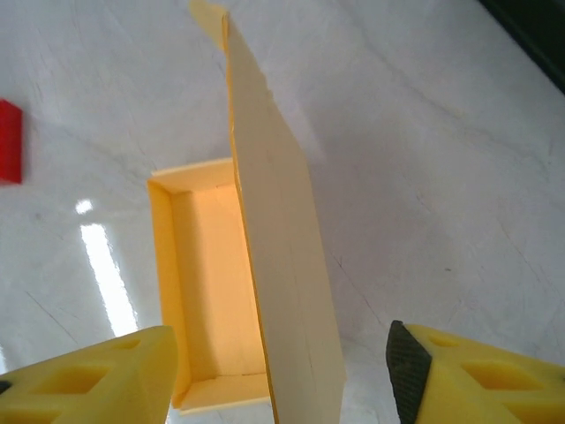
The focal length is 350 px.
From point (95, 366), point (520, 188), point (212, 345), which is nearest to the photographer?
point (95, 366)

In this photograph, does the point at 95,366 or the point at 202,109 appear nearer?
the point at 95,366

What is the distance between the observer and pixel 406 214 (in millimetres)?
267

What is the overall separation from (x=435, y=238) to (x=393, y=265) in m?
0.039

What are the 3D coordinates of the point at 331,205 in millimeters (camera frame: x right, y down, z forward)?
(41, -6, 268)

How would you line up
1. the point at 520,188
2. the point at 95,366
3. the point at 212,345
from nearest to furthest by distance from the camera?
1. the point at 95,366
2. the point at 212,345
3. the point at 520,188

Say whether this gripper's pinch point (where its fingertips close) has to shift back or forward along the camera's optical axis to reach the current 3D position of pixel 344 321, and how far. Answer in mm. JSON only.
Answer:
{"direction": "forward", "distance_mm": 162}

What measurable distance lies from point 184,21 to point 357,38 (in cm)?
14.7

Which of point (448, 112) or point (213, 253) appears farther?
point (448, 112)

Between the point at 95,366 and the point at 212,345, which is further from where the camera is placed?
the point at 212,345

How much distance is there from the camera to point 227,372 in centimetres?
24.6

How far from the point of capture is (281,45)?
0.289 meters

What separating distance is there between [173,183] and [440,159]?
8.06 inches

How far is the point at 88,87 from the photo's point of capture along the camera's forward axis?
0.928 ft

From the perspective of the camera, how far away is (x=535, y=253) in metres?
0.262

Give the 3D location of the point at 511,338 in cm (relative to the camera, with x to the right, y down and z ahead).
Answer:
(17.1, 9.2, 25.2)

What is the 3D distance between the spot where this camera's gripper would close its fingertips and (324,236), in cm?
17.6

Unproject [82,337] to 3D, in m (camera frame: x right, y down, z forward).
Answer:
(-0.143, 0.091, 0.252)

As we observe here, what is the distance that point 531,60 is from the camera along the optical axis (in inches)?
11.28

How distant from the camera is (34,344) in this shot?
0.824ft

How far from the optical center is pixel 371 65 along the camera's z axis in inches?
11.26

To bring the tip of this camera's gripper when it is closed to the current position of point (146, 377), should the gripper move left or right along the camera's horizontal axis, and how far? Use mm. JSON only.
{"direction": "left", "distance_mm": 30}

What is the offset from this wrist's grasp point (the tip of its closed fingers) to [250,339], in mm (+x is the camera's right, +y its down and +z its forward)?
(-22, 56, 157)

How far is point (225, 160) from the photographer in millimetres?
234

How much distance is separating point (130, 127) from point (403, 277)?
9.57 inches

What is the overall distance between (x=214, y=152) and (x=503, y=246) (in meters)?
0.234

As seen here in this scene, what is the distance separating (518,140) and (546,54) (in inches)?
2.89
